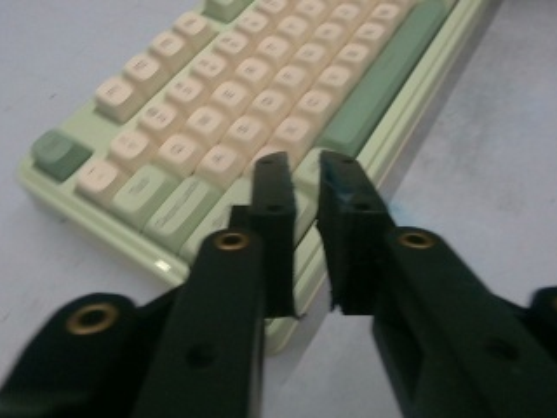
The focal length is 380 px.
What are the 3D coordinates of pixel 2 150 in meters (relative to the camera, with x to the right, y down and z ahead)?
(-0.160, -0.034, 0.220)

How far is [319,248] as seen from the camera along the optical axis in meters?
0.145

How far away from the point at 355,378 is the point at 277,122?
111 millimetres

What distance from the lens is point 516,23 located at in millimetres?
229

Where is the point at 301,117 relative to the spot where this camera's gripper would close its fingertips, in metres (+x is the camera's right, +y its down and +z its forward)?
(0.004, -0.037, 0.063)

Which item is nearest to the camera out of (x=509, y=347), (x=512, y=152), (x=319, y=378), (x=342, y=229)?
(x=509, y=347)

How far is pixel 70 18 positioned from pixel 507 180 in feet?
1.035

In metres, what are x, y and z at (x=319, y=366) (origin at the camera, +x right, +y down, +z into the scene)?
(0.015, 0.059, 0.142)

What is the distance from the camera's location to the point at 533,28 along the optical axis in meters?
0.225

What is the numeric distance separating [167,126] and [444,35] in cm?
15.2

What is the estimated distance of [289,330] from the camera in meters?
0.143

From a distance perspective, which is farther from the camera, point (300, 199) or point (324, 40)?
point (324, 40)

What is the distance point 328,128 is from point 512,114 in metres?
0.105

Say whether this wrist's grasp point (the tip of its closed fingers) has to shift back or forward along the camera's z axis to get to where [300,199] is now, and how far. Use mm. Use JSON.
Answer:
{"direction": "forward", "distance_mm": 39}

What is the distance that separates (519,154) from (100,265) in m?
0.206

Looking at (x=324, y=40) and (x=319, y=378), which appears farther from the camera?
(x=324, y=40)

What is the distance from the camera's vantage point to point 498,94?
0.201m

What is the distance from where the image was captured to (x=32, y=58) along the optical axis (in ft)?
0.870

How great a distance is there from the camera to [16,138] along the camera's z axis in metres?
0.225

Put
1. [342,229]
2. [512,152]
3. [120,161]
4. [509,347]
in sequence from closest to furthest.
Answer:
[509,347]
[342,229]
[120,161]
[512,152]

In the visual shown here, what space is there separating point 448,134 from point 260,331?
0.543ft

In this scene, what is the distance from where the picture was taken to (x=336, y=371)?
5.52 inches

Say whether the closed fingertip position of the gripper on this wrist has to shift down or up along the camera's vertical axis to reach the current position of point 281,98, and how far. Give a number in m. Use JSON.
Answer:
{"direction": "up", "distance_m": 0.046}

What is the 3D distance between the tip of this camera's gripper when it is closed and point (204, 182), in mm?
59

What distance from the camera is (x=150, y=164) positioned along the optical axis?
0.162 metres

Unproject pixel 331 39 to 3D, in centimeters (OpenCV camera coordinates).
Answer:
(2.7, -8.7, 19.3)

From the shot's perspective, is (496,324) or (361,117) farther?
(361,117)
